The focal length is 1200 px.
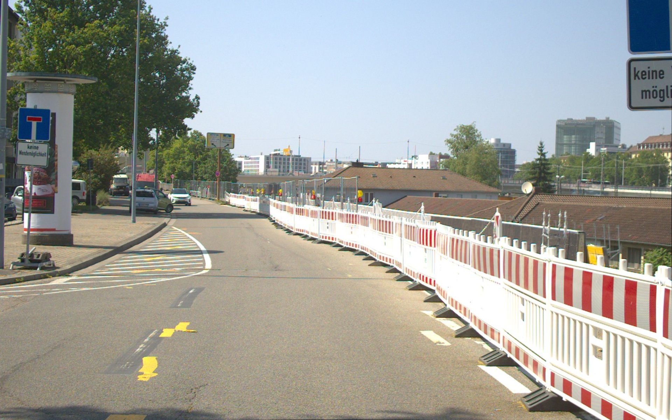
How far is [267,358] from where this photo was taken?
1093cm

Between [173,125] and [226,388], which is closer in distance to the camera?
[226,388]

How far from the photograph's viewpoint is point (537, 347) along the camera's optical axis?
29.8ft

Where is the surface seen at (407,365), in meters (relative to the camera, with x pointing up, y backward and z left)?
(-1.39, -10.54, -0.65)

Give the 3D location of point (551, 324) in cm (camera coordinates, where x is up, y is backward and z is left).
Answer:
(-85, -857, -156)

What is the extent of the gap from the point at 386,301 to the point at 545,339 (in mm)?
8298

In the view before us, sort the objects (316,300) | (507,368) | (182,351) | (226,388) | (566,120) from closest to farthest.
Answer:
(566,120) → (226,388) → (507,368) → (182,351) → (316,300)

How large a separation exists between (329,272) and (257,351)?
1175cm

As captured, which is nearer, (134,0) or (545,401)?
(545,401)

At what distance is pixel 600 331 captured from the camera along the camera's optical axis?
24.4 feet

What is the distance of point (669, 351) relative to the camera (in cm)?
642

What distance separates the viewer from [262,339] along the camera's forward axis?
12.4 metres

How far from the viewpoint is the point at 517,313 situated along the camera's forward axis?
10092mm

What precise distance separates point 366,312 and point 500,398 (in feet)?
21.6

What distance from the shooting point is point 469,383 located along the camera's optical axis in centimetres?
964

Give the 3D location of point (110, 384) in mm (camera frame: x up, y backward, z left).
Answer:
(-1400, -9449, 1763)

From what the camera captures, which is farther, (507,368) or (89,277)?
(89,277)

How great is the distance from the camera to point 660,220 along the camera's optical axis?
235ft

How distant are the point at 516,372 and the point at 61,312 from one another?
716 centimetres

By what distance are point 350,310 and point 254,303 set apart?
1.60 m

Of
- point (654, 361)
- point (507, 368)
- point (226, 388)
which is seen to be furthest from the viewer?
point (507, 368)

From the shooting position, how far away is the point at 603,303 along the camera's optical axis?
740cm

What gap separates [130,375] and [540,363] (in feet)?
11.1
